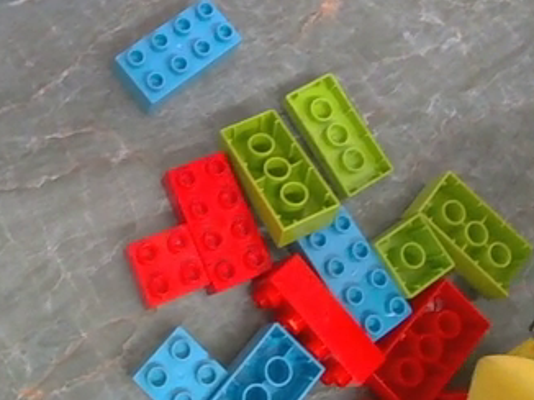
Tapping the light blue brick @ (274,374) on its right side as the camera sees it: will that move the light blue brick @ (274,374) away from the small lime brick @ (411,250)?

Yes.

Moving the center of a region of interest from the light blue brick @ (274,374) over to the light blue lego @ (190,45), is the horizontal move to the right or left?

Left.

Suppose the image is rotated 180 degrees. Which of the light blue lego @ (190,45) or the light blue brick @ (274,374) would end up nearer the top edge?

The light blue brick.

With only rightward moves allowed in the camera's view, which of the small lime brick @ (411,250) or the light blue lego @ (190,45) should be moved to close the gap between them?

The light blue lego.

